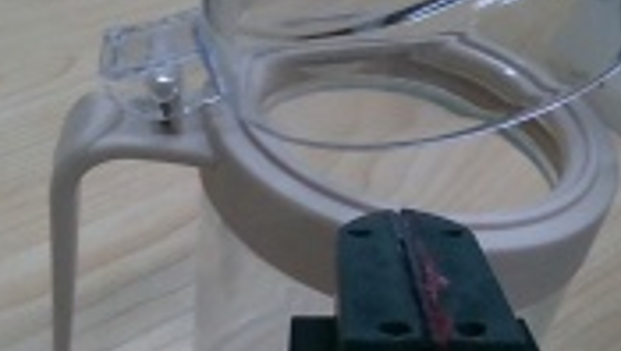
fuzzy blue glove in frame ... False.
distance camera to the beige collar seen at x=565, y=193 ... 13.3 cm.
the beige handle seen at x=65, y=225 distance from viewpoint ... 14.8 cm.
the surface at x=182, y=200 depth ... 26.1 cm.
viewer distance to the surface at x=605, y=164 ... 14.4 cm.
